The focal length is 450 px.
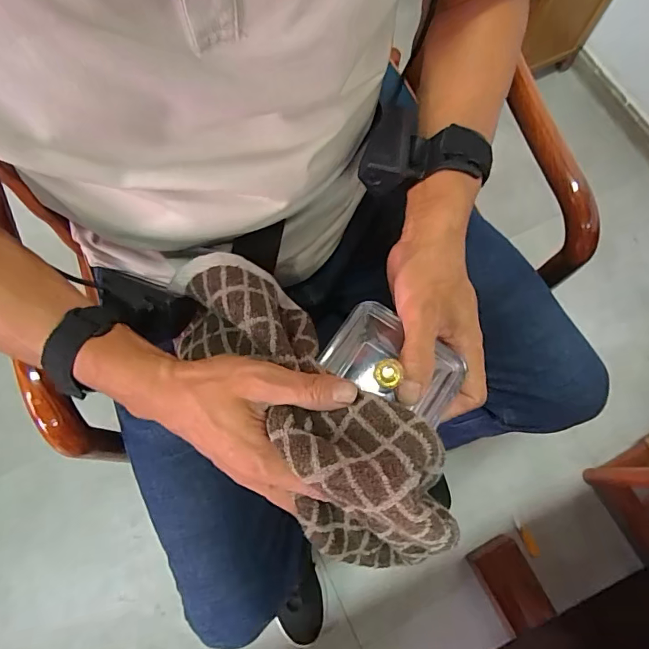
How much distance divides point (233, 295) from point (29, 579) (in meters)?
0.901

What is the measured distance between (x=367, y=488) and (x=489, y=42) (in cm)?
32.8

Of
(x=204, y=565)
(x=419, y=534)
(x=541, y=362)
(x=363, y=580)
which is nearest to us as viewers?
(x=419, y=534)

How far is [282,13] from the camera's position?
22.5cm

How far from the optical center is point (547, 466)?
3.102ft

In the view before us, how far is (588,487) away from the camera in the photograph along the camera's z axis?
928mm

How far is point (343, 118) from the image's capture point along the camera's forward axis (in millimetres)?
320

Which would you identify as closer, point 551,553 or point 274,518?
point 274,518

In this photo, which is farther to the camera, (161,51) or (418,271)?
(418,271)

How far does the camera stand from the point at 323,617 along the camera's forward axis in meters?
0.834

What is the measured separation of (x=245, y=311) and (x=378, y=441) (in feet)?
0.402

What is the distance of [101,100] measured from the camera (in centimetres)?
22.7

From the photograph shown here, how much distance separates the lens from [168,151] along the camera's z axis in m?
0.278

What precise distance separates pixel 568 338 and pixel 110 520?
2.972ft

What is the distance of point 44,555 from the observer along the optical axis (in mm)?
874

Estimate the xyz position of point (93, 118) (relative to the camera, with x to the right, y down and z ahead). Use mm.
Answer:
(-123, -110, 238)

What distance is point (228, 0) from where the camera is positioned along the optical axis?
207 mm

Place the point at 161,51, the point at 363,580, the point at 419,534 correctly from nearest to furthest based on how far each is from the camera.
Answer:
the point at 161,51 → the point at 419,534 → the point at 363,580

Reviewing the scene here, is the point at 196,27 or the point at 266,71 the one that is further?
the point at 266,71

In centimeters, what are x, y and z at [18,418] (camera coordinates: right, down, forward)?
(-66.9, 20.6, 97.9)

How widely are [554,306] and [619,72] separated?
1007 mm

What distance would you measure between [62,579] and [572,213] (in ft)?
3.450

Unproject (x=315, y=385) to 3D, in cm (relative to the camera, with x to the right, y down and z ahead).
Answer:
(-0.5, 3.7, 27.3)
